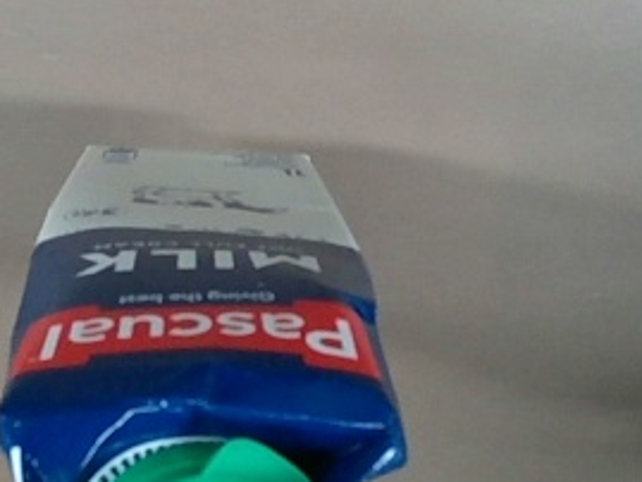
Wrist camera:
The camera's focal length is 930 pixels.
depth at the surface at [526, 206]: 16.4 inches
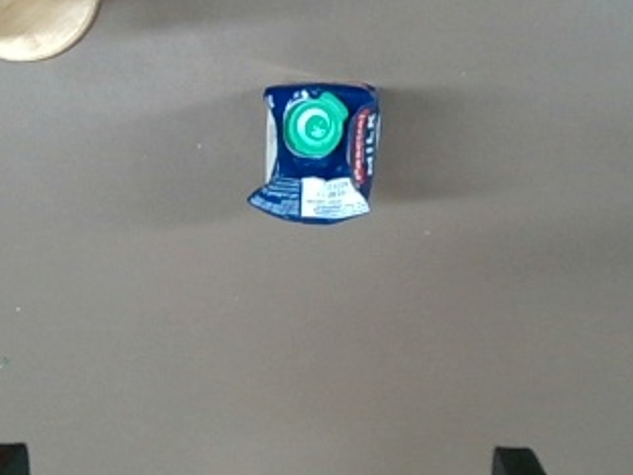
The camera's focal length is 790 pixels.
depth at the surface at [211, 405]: 26.4 inches
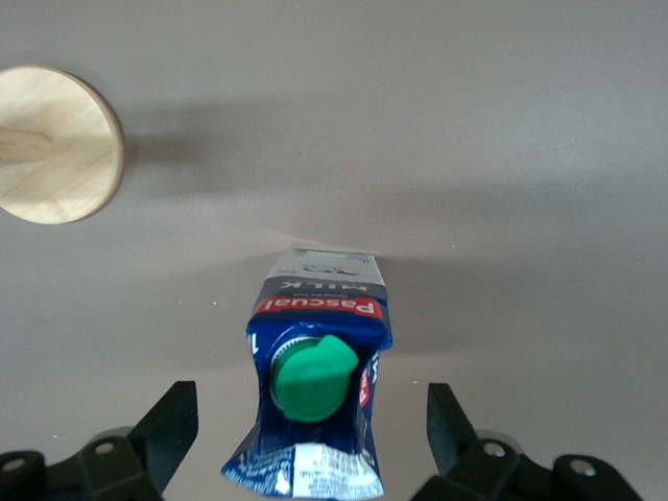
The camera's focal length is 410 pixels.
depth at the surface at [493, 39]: 12.6 inches
